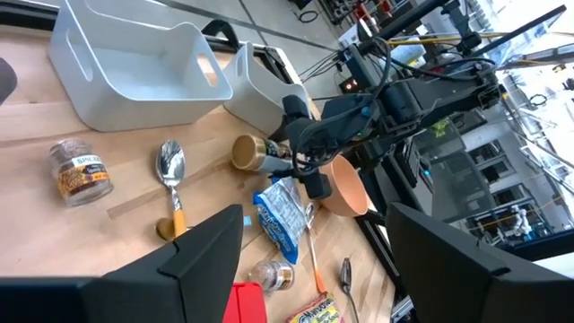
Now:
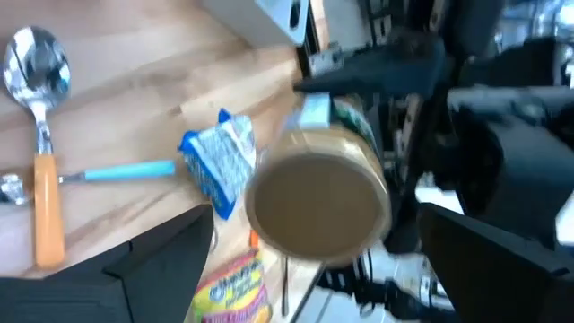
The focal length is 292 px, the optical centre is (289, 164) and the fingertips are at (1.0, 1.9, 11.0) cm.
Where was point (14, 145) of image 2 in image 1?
[161, 207]
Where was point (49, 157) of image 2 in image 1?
[180, 212]
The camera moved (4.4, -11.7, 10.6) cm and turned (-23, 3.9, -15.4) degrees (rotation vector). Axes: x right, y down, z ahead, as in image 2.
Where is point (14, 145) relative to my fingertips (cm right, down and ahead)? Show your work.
Same point in image 1: (161, 207)
Lens distortion: small
Without the rotation = (161, 207) rotated by (23, -3.9, 15.4) degrees = (139, 46)
Disparity in x = 139 − 14 = 125 px
Pixels from centre = 139 − 289 = -150 px
Depth = (focal length × move right − pixels from centre × move ahead) ÷ disparity = (292 × 4.4 − (-150) × 10.6) ÷ 125 = (1284.8 − (-1590)) ÷ 125 = 2874.8 ÷ 125 = 23.0 cm
Right of the camera ≈ -22.0 cm
Down from the camera ≈ -1.5 cm
From the fingertips = (right, down, depth) − fingertips = (-22.0, -1.5, 23.0) − (1.0, 1.9, 11.0) = (-23.0, -3.4, 12.0) cm
Between the fingers? no
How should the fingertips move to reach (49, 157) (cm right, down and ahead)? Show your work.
Same point in image 1: (180, 212)
Lens distortion: small
Without the rotation = (180, 212) rotated by (23, -3.9, 15.4) degrees = (159, 58)
Disparity in x = 159 − 49 = 110 px
Pixels from centre = 159 − 289 = -130 px
Depth = (focal length × move right − pixels from centre × move ahead) ÷ disparity = (292 × 4.4 − (-130) × 10.6) ÷ 110 = (1284.8 − (-1378)) ÷ 110 = 2662.8 ÷ 110 = 24.2 cm
Right of the camera ≈ -20.2 cm
Down from the camera ≈ -0.6 cm
From the fingertips = (right, down, depth) − fingertips = (-20.2, -0.6, 24.2) − (1.0, 1.9, 11.0) = (-21.2, -2.5, 13.2) cm
Between the fingers? no
